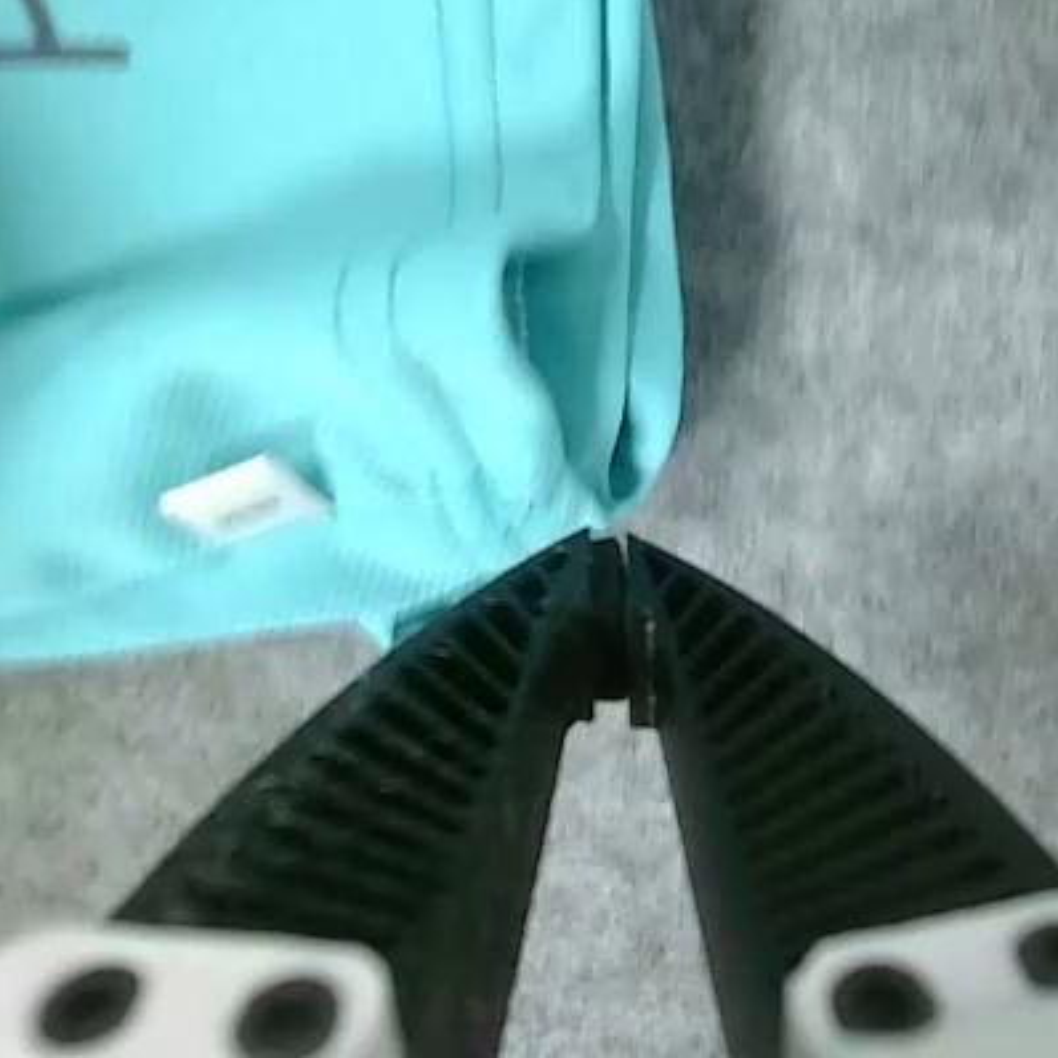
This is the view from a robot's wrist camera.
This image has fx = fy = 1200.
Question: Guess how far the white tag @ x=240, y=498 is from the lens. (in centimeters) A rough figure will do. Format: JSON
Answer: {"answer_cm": 17}

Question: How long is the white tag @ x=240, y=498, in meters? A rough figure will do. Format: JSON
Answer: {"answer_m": 0.02}

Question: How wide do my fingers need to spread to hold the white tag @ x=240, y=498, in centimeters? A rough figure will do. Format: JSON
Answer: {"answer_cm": 1}

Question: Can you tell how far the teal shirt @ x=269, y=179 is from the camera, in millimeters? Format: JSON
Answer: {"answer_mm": 161}

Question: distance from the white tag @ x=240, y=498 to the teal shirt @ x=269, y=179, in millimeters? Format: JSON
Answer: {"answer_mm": 44}

